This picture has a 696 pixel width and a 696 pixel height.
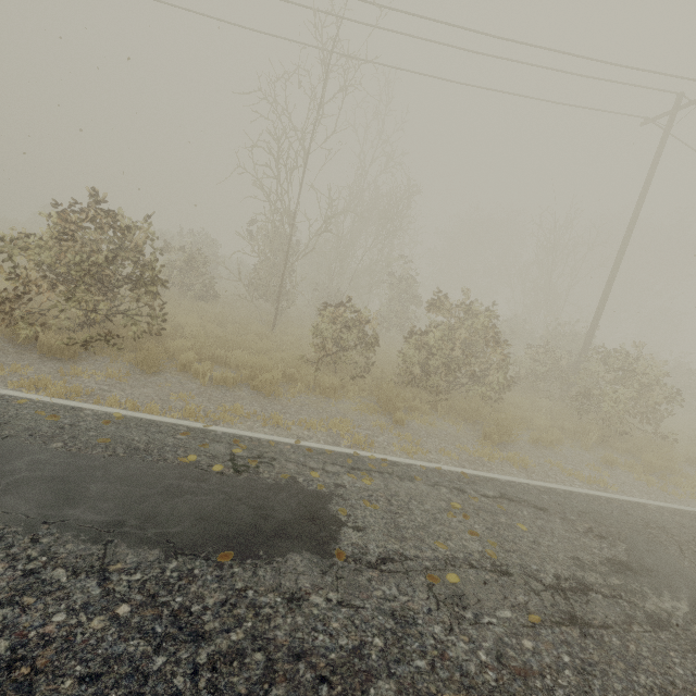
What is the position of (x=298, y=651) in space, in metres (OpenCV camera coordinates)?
(-0.36, 2.21, 2.53)

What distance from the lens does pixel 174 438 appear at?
490cm

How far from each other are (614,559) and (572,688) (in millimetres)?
2549

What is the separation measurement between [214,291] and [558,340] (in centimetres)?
1742

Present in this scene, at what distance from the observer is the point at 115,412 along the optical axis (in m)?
5.21

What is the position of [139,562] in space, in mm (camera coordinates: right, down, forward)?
(-1733, 1788, 2896)

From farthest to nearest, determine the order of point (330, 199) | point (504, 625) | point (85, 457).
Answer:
point (330, 199), point (85, 457), point (504, 625)

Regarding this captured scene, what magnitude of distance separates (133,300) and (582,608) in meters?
9.20

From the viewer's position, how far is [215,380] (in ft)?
25.0

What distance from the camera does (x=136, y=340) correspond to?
866cm

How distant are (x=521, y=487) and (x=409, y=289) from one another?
14264 millimetres

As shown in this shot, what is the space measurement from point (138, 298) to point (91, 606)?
681cm

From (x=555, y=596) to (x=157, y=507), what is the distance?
425 cm

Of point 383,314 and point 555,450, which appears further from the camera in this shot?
point 383,314

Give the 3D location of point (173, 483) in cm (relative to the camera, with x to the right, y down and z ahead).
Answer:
(-198, 154, 396)

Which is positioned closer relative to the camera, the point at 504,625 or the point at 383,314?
the point at 504,625

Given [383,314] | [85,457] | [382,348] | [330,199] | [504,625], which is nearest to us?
[504,625]

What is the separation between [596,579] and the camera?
412cm

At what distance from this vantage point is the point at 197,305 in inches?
552

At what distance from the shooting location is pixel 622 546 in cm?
497

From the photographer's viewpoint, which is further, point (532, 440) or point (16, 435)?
point (532, 440)

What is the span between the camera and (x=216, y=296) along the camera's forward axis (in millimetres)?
16328
